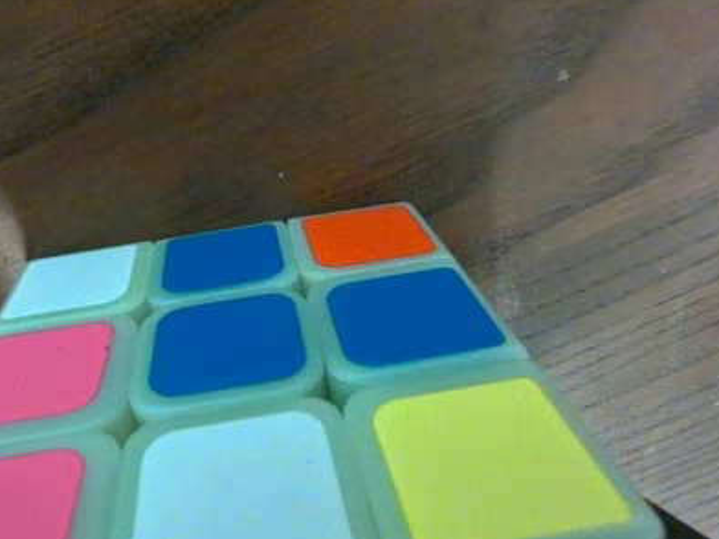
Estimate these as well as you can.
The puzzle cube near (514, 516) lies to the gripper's right.
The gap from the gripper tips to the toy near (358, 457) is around 4.9 centimeters.
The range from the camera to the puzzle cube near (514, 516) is 4.5 centimeters.
